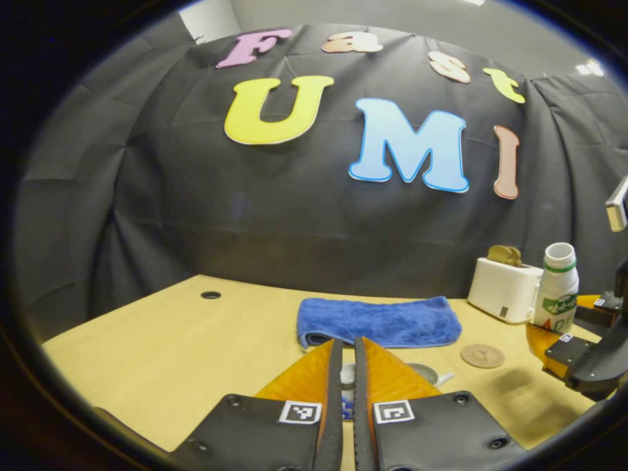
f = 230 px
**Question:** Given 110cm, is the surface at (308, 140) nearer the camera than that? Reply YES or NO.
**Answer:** YES

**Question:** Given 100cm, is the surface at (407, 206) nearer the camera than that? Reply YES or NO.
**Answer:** YES

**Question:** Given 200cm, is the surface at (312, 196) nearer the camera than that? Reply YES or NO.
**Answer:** YES

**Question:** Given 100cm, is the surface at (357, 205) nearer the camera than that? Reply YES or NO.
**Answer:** YES

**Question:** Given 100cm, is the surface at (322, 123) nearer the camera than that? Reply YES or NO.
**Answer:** YES

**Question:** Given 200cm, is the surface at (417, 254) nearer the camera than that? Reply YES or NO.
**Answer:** YES

